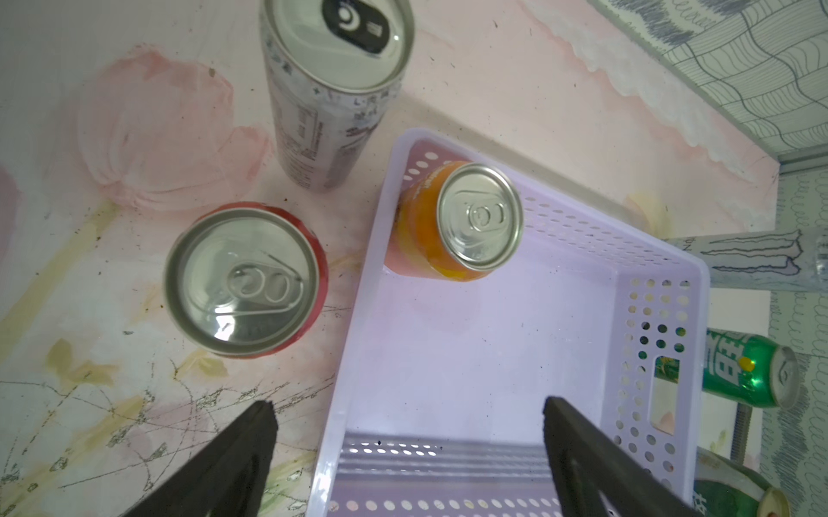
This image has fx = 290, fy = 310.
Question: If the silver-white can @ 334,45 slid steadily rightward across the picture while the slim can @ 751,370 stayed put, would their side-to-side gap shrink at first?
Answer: yes

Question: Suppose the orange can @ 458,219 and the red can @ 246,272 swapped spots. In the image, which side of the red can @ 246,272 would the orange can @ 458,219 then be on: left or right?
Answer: left

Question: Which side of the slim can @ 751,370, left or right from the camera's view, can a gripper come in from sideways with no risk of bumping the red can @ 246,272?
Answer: right

